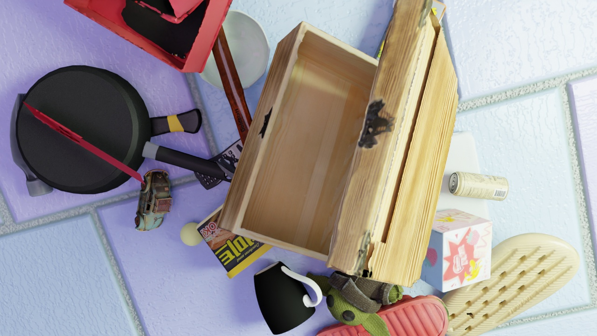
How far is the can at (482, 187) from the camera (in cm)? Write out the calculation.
Opposite edges: (448, 182), (508, 189)
True size across the view ≈ 9.4 cm
Apparent size = √((508 - 448)² + (189 - 182)²) = 60 px
Focal length ≈ 430 px
Depth = focal length · true size / apparent size = 430 · 9.4 / 60 = 67.4 cm
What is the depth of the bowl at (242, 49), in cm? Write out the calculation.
Opposite edges: (253, 18), (221, 89)
True size across the view ≈ 11.8 cm
Apparent size = √((253 - 221)² + (89 - 18)²) = 78 px
Depth = focal length · true size / apparent size = 430 · 11.8 / 78 = 65.1 cm
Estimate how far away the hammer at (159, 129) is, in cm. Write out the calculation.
Opposite edges: (12, 111), (200, 128)
True size across the view ≈ 31.3 cm
Apparent size = √((200 - 12)² + (128 - 111)²) = 189 px
Depth = focal length · true size / apparent size = 430 · 31.3 / 189 = 71.2 cm
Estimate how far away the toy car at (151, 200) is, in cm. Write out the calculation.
Opposite edges: (160, 169), (149, 230)
True size across the view ≈ 10.3 cm
Apparent size = √((160 - 149)² + (230 - 169)²) = 62 px
Depth = focal length · true size / apparent size = 430 · 10.3 / 62 = 71.4 cm
